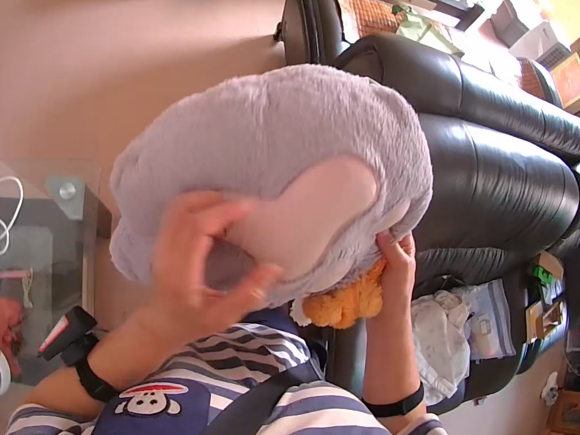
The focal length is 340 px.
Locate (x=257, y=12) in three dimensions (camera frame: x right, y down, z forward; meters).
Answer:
(-0.135, -1.197, 1.723)

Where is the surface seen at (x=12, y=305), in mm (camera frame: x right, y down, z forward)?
(-834, 316, 764)

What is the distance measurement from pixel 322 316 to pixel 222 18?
5.959 feet

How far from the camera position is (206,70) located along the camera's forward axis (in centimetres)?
158.6

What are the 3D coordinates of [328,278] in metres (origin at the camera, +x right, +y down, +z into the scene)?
(0.040, 0.061, 0.333)

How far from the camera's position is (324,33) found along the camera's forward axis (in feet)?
3.625

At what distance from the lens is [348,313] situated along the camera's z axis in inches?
14.73

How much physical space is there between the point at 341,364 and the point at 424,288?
1.299ft

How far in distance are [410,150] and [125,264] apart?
1.039ft

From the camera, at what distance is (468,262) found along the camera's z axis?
1.081 m

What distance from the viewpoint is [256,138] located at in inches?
9.89

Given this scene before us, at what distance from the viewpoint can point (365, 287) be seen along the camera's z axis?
37.6 cm

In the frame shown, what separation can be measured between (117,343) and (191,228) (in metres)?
0.147

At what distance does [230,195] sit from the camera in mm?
268

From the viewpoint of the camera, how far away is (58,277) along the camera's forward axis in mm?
1755

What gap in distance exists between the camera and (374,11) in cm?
136.3
